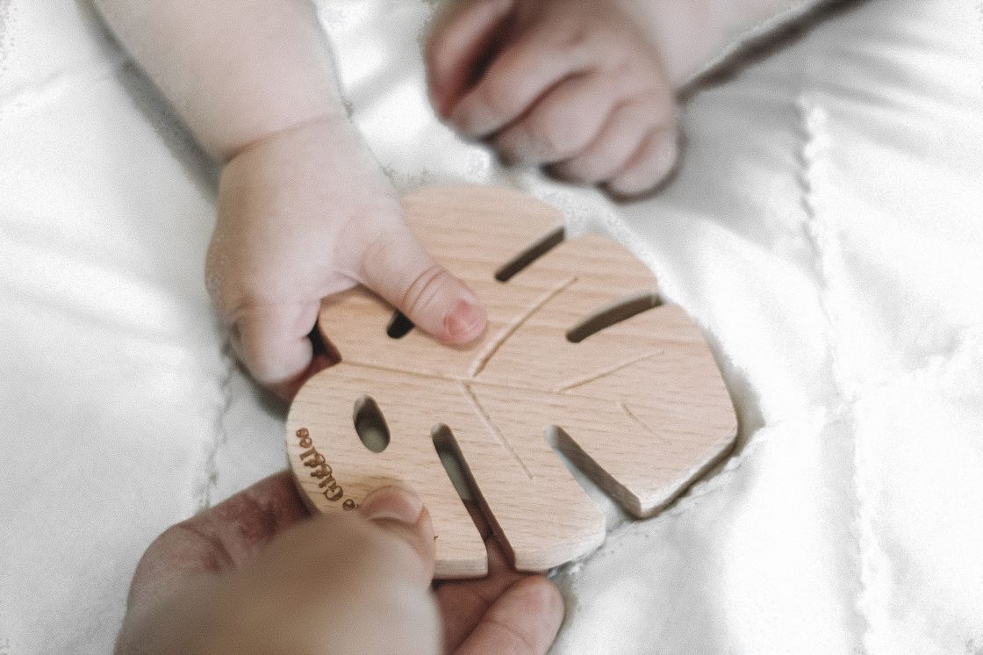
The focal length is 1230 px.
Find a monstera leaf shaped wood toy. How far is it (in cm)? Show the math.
Location: (515, 387)
Endpoints: (291, 407), (720, 376)
Size in the image = √((720 − 291)² + (407 − 376)²) = 430 px
Real size ≈ 9.3 cm
Depth = focal length × real size ÷ size in the image = 1230 × 9.3 ÷ 430 = 26.6 cm
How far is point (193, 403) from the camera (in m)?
0.288
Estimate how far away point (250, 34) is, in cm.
29.5
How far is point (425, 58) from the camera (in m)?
0.344
